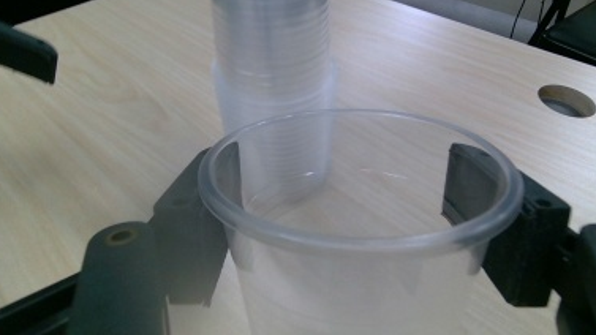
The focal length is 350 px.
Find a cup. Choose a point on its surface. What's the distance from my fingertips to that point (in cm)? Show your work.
Where the fingertips would meet: pixel (339, 165), depth: about 11.2 cm
Cup: pixel (358, 264), depth: about 6.1 cm
Ahead = object depth - fingertip depth = 6.1 - 11.2 = -5.1 cm
Right of the fingertips: about -0.1 cm
Down from the fingertips: about 1.5 cm
Distance = sqrt(ahead^2 + right^2 + down^2) = sqrt((-5.1)^2 + (-0.1)^2 + 1.5^2) = 5.3 cm
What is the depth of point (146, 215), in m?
0.23
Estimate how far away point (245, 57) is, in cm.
16.5
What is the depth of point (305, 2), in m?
0.15
